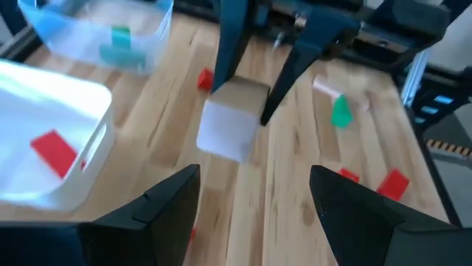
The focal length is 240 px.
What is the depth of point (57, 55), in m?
0.401
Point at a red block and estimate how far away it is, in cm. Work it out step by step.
Position in the image: (392, 188)
Endpoints: (385, 179), (403, 192)
Span in the image = √((403 - 385)² + (192 - 179)²) = 22 px
True span ≈ 3.4 cm
Depth = focal length · true span / span in the image = 240 · 3.4 / 22 = 37.1 cm
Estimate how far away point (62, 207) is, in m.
0.260
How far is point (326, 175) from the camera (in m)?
0.094
